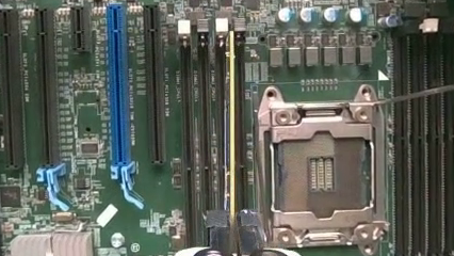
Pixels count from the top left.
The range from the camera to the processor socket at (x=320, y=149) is 24.4 centimeters.
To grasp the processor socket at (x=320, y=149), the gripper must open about 7.6 centimeters.
